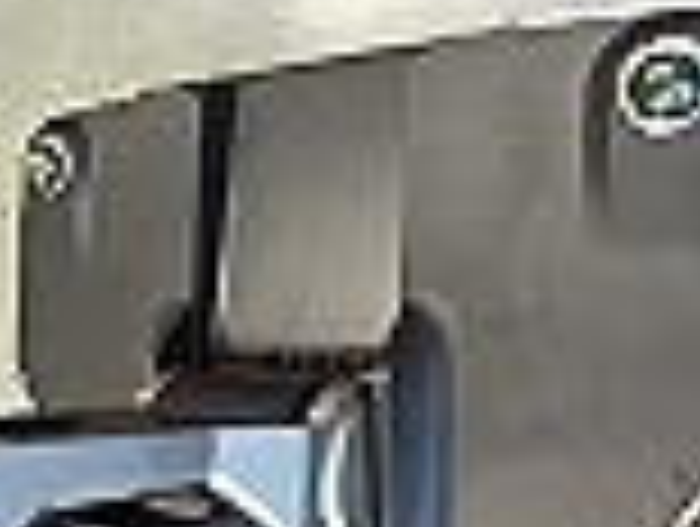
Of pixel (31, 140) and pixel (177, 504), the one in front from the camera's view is pixel (177, 504).
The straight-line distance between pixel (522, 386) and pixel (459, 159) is 15.7 cm.
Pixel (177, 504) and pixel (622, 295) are 30.3 cm apart.
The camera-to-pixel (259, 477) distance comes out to 49.7 cm.
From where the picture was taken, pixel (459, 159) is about 56.2 cm away.
